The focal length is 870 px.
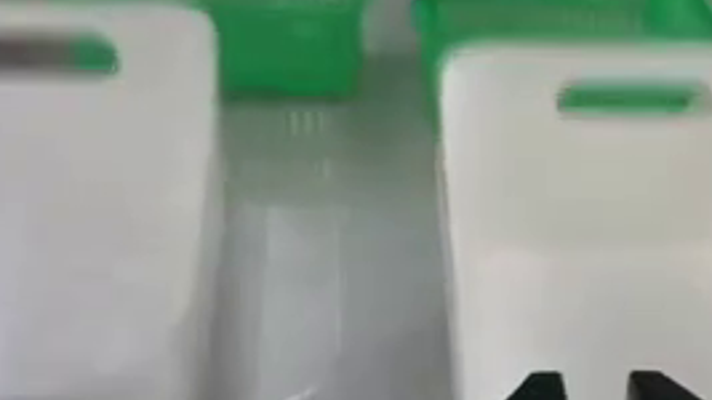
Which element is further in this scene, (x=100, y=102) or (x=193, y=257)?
(x=100, y=102)

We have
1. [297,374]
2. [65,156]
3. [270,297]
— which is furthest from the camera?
[65,156]

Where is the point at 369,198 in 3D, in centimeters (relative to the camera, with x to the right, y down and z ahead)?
(0.7, 0.0, 39.3)

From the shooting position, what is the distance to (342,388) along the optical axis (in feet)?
1.002

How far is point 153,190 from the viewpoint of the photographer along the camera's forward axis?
39.1 cm

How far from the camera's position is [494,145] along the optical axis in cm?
30.6

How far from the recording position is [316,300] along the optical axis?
34.2 cm

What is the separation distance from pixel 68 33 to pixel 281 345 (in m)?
0.148

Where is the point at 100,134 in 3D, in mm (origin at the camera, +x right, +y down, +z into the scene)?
(-100, -25, 382)

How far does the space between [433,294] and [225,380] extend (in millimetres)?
84

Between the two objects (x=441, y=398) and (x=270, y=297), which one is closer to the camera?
(x=441, y=398)

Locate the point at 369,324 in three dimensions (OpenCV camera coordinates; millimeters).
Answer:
(6, 46, 330)

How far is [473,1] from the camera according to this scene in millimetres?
507

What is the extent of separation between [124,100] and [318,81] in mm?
110

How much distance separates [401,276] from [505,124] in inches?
3.26

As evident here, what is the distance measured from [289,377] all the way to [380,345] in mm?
34

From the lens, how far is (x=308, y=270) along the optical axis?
35.5cm

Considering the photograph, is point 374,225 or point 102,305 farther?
point 374,225

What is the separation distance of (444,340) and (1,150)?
0.196m

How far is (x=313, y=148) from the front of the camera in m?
0.427

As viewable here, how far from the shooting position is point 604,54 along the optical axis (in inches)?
11.09

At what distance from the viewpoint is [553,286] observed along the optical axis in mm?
337

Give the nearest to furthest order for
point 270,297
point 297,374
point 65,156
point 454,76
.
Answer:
1. point 454,76
2. point 297,374
3. point 270,297
4. point 65,156
